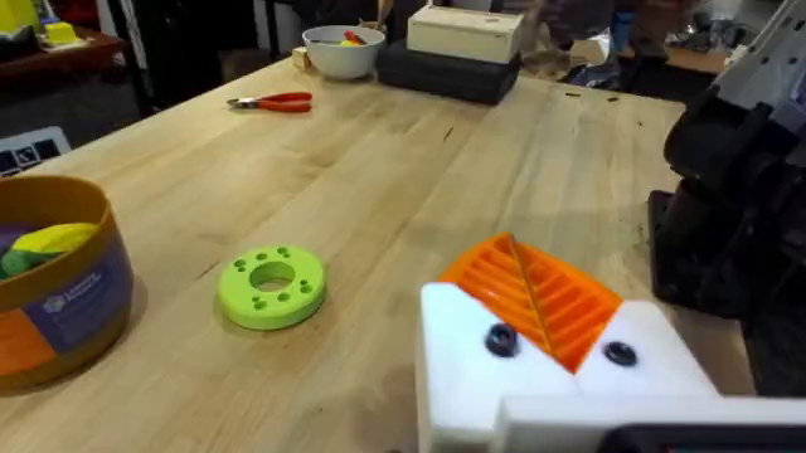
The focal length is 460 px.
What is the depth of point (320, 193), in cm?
53.4
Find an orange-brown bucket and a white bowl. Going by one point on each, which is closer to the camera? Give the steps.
Orange-brown bucket: pixel (51, 302), depth ≈ 28.1 cm
White bowl: pixel (343, 52), depth ≈ 79.1 cm
Compare the depths: 28.1 < 79.1
Closer: orange-brown bucket
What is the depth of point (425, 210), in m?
0.514
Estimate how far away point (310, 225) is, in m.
0.479
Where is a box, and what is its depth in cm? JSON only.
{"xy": [466, 32], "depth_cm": 77.0}
